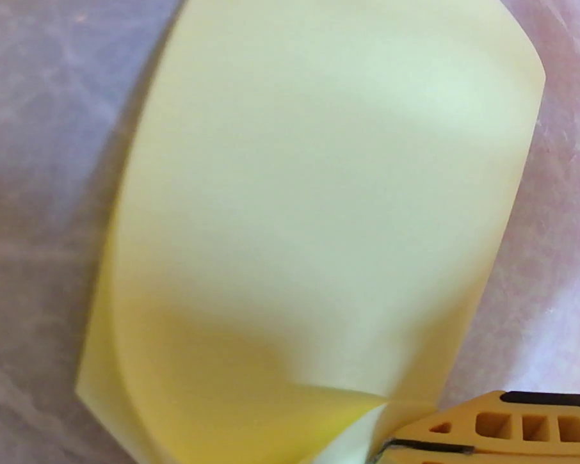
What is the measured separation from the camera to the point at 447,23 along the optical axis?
0.084 m

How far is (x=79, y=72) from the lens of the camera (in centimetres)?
4.5

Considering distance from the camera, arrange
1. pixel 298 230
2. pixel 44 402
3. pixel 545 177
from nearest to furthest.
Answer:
pixel 44 402 < pixel 298 230 < pixel 545 177

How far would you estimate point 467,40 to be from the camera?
0.296ft

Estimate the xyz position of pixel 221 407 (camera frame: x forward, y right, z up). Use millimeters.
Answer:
(67, -12, -29)

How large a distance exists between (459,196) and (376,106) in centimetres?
3.7

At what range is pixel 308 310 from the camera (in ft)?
0.245

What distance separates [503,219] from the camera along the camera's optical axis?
0.118 metres

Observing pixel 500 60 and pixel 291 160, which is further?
pixel 500 60

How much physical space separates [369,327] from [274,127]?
0.046m

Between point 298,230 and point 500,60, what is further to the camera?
point 500,60

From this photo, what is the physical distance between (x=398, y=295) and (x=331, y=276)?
22 millimetres

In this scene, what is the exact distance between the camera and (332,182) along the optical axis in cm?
7.2

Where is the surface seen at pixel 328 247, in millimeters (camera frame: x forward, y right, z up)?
(75, 7, -3)

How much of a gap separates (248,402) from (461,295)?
0.226 ft

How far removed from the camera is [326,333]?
0.078 metres

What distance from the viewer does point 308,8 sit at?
6.2cm

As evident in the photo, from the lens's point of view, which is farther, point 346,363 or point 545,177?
point 545,177

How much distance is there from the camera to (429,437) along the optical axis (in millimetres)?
94

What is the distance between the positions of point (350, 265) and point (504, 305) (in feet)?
0.284

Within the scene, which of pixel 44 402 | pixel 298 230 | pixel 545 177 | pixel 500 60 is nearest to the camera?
pixel 44 402

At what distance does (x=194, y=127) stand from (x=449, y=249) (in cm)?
7.1

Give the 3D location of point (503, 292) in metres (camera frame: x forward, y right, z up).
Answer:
(0.132, 0.072, -0.019)
